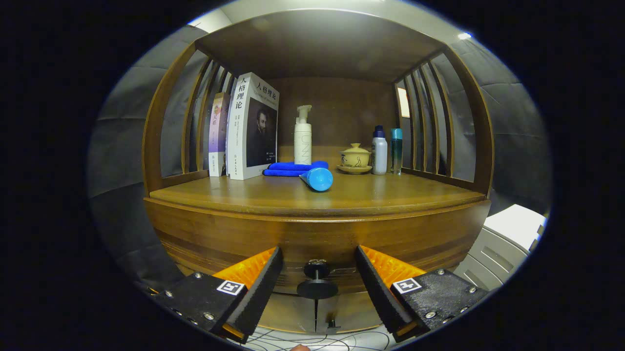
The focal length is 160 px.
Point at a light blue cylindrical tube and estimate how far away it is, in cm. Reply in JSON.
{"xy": [318, 179], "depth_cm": 20.1}
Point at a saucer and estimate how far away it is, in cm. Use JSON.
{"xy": [355, 170], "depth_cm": 36.7}
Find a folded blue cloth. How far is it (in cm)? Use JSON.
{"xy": [290, 168], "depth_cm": 34.2}
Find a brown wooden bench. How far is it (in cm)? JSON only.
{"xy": [400, 194], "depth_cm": 18.3}
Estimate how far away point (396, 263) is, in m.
0.10
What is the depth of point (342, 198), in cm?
17.3
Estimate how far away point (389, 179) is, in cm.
31.1
